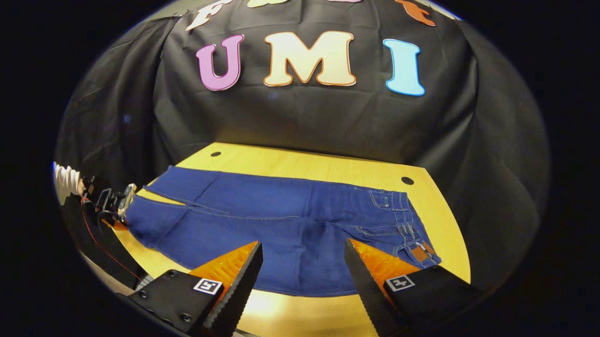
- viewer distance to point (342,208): 44.7cm
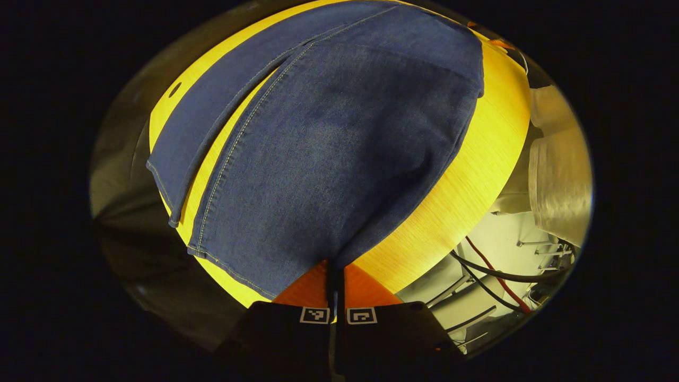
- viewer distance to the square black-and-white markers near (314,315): 5.7cm
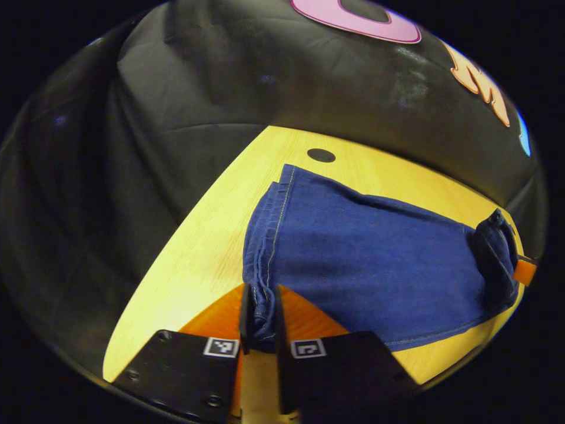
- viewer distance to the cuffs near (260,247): 14.5cm
